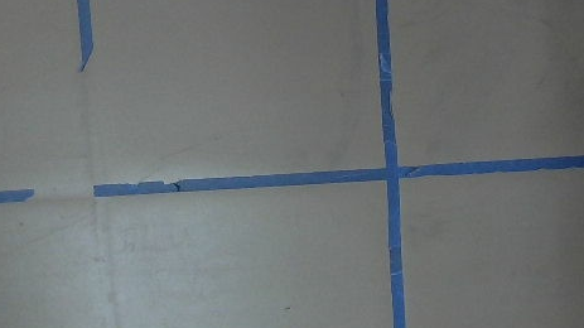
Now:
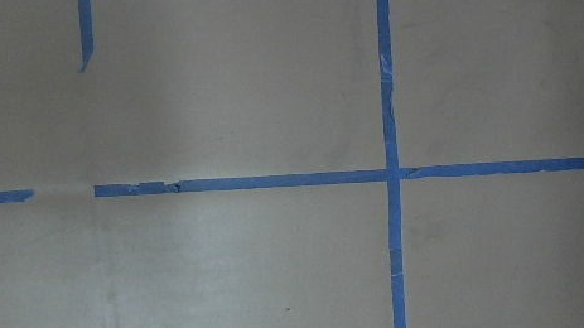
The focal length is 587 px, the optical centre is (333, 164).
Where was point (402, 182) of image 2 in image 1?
[402, 181]
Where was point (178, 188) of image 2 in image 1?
[178, 188]
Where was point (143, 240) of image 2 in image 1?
[142, 239]
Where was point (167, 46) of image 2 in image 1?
[166, 45]
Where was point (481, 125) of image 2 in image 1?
[480, 124]
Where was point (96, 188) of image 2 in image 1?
[96, 188]
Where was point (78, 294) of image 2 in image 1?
[78, 294]
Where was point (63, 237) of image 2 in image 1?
[63, 237]
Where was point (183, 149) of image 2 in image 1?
[183, 148]
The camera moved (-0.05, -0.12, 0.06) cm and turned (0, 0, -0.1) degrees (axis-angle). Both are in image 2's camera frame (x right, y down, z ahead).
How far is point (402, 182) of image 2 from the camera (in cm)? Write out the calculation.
Match in image 1: (402, 181)
Lens distortion: small
With the camera's turn undone = (402, 181) rotated by (0, 0, 0.1) degrees = (402, 181)
Parallax in y = 181 - 182 = -1 px, too small to triangulate
Depth ≈ 48.4 cm
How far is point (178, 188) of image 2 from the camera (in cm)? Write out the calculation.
Match in image 1: (178, 188)
Lens distortion: small
With the camera's turn undone = (178, 188) rotated by (0, 0, 0.1) degrees = (178, 188)
Parallax in x = 178 - 178 = 0 px, too small to triangulate
Depth ≈ 49.1 cm
